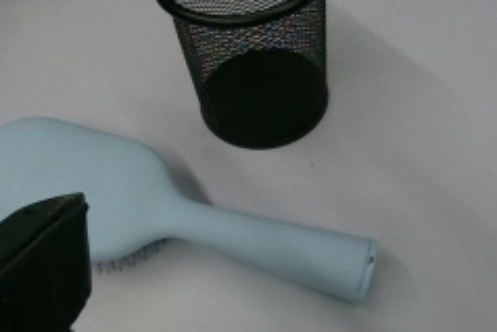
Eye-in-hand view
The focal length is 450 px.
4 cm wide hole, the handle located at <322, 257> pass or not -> yes
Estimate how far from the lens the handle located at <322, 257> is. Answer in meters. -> Seen from the camera, the handle located at <322, 257> lies at a depth of 0.204 m.
